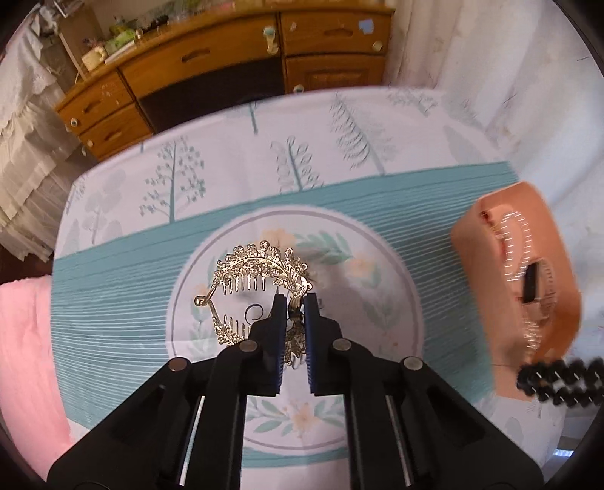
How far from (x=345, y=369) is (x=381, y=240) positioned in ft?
0.432

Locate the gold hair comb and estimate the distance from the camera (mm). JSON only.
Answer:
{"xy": [257, 271], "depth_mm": 136}

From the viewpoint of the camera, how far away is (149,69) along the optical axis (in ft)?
1.500

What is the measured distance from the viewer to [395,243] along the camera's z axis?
0.179 metres

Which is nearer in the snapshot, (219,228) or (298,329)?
(298,329)

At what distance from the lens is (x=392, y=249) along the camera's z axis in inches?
6.98

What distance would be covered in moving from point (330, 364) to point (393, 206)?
159 millimetres

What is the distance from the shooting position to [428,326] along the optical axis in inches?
5.90

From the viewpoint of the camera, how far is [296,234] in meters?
0.188

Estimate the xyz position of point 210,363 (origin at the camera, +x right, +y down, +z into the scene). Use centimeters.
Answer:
(-3.2, 4.7, 7.3)

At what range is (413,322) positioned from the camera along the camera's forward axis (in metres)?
0.153

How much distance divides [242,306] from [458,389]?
0.194m

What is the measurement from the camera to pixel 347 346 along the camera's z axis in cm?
7.6

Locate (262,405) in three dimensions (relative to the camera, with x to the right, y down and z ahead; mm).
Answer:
(-25, 124, 137)

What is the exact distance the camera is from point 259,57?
53.1 cm

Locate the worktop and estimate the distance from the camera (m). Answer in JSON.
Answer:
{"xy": [113, 264], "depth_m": 0.190}

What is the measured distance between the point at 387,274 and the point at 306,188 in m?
0.102

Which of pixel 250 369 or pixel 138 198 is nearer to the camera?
pixel 250 369

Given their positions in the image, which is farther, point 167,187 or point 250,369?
point 167,187
